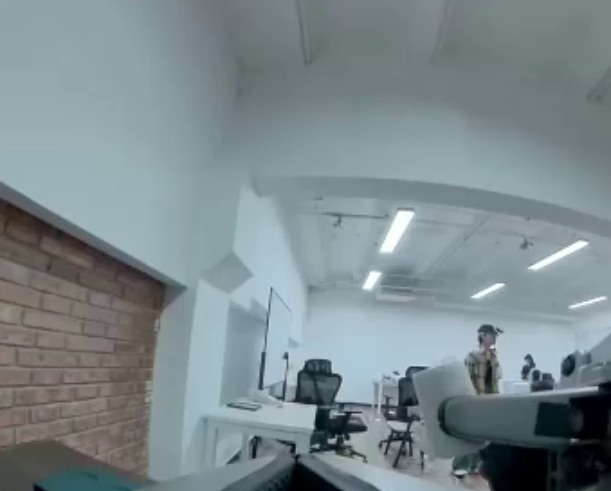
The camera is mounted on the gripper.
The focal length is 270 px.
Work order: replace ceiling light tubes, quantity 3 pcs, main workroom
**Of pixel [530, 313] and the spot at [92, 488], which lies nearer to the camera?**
The spot at [92, 488].

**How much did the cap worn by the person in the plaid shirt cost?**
Can't tell from the photo

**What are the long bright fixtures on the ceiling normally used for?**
Lighting the room

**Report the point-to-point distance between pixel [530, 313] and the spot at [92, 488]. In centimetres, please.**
Approximately 644 cm.

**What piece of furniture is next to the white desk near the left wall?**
A black office chair is next to the white desk.

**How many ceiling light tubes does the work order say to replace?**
3 pcs

